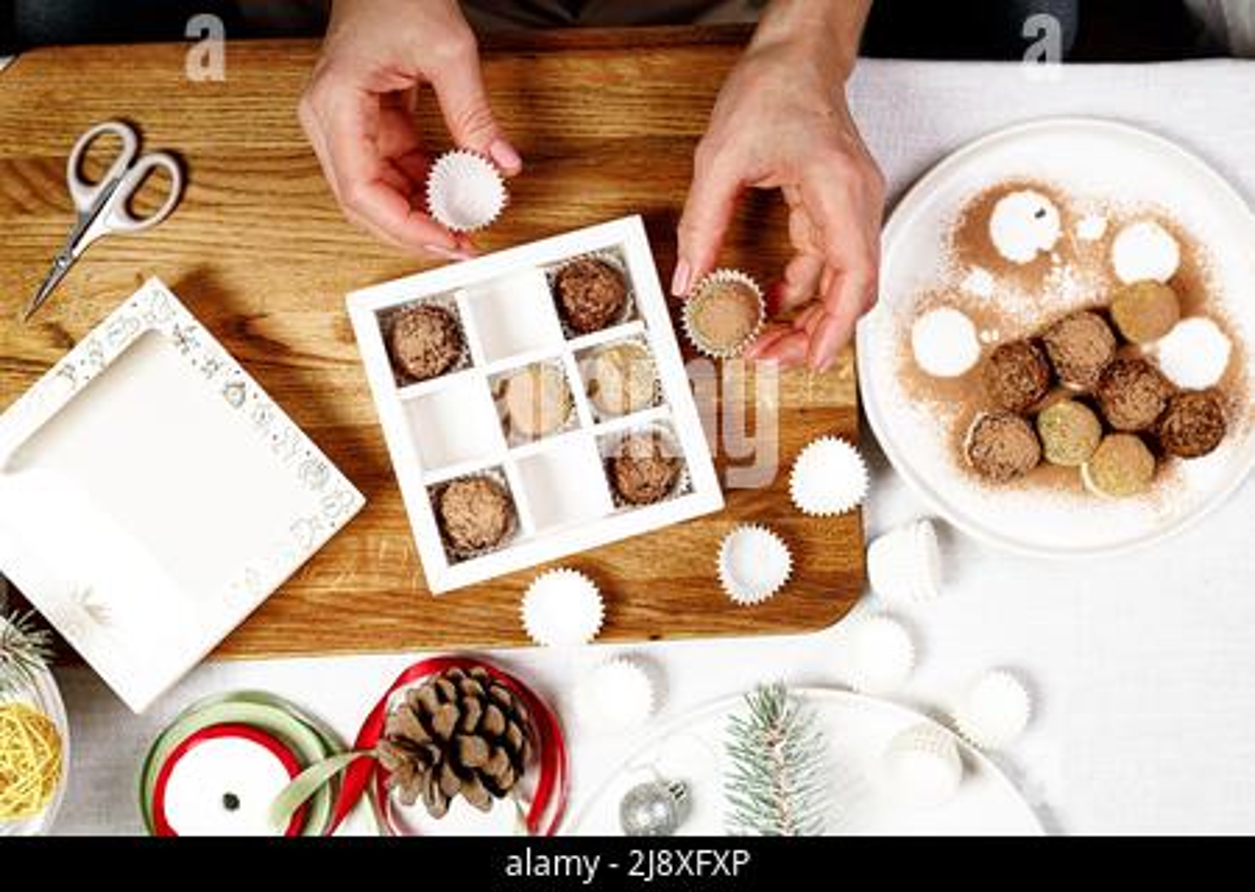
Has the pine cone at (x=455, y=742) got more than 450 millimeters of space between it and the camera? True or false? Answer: True
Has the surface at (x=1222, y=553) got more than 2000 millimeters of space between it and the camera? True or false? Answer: False
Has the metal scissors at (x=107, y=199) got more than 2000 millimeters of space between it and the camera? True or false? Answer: False
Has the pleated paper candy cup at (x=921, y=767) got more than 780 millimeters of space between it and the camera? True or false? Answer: True
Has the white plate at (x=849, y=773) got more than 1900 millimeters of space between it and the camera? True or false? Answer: False
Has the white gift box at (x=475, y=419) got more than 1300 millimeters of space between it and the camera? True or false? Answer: False
